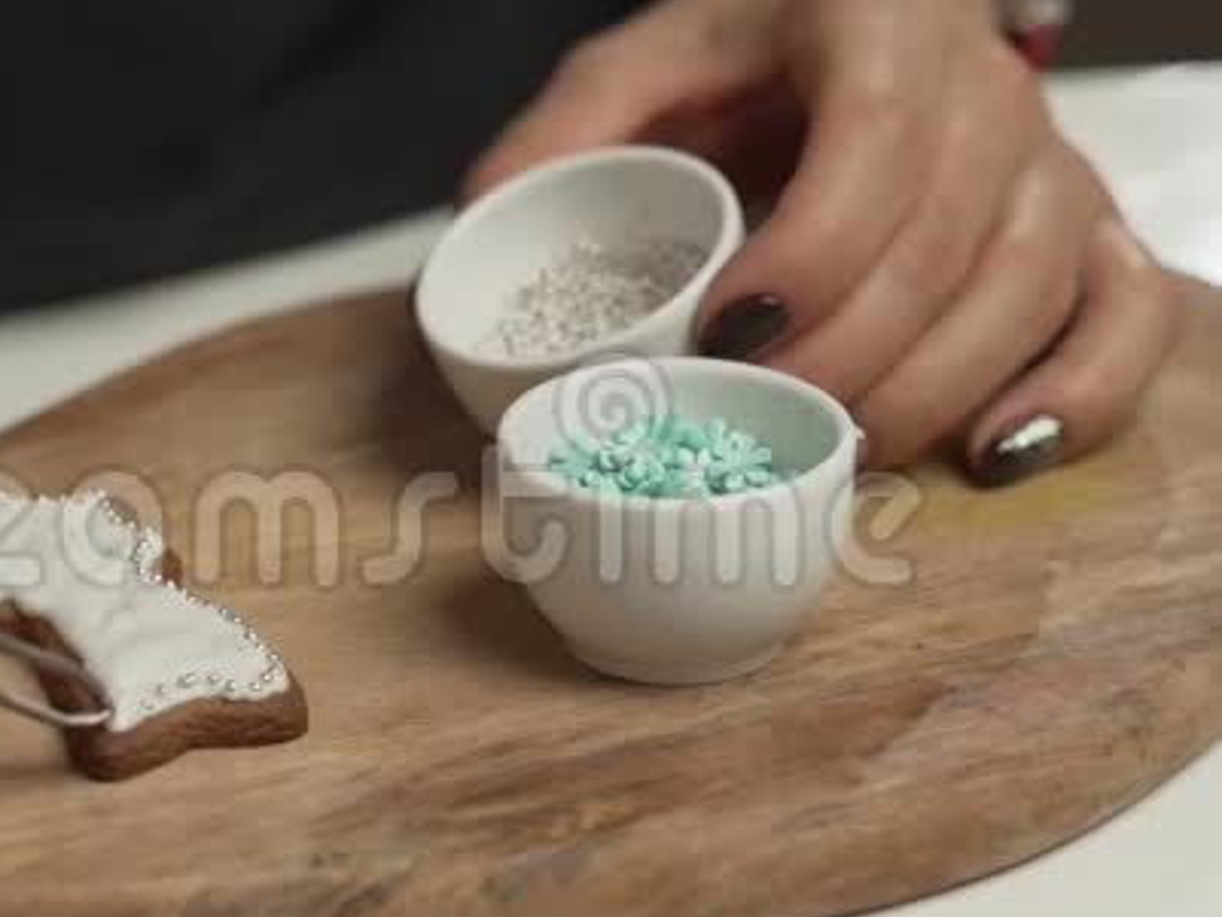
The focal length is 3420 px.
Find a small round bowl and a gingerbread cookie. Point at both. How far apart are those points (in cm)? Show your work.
Small round bowl: pixel (674, 546), depth ≈ 57.6 cm
Gingerbread cookie: pixel (120, 632), depth ≈ 59.6 cm
Difference in the image plane ≈ 9.6 cm
Depth difference = 59.6 - 57.6 = 2.0 cm
Straight-line distance = √(difference in the image plane² + depth difference²) = √(9.6² + 2.0²) = 9.8 cm
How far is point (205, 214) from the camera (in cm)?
80.1
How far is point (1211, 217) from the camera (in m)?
0.797
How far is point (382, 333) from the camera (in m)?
0.747
